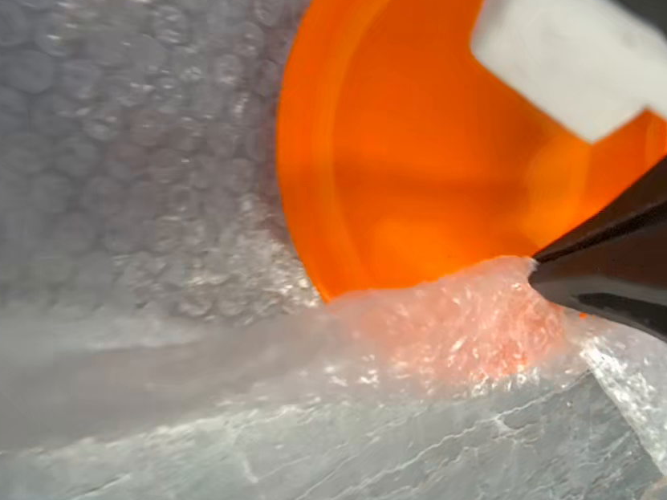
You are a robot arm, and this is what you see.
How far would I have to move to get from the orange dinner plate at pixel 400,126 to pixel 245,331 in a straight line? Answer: ~8.3 cm.
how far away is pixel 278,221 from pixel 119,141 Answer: ~4.9 cm.
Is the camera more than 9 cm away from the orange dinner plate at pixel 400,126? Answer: Yes.
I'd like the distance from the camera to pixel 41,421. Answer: ~18.0 cm.
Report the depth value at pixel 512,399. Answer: ~22.4 cm.
